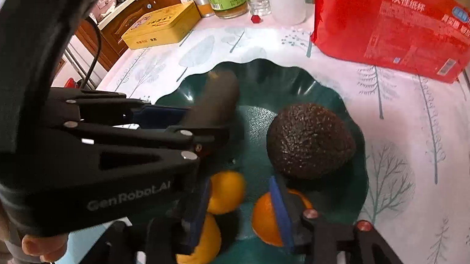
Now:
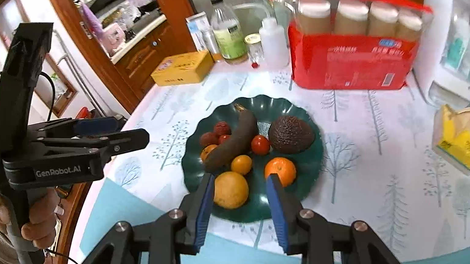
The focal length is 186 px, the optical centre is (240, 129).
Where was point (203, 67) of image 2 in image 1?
[185, 23]
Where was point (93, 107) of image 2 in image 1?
[80, 77]
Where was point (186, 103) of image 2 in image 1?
[154, 71]
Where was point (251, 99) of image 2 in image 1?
[244, 66]
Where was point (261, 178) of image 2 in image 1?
[246, 217]
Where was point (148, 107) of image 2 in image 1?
[114, 77]
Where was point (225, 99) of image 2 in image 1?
[205, 64]
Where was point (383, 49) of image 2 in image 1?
[455, 22]
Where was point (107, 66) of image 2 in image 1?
[93, 32]
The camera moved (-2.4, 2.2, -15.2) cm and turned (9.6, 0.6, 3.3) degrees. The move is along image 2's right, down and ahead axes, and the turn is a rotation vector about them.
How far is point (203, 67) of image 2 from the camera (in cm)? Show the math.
Match in image 1: (185, 23)
Lens distortion: too large to triangulate
Depth by eye ≈ 50.0 cm
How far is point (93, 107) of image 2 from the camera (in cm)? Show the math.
Match in image 1: (80, 77)
Lens distortion: too large to triangulate
Depth by eye ≈ 110.8 cm
